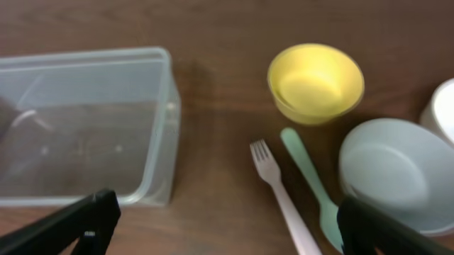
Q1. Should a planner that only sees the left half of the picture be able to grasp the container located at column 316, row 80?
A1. no

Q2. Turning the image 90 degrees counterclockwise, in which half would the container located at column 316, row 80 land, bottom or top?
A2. top

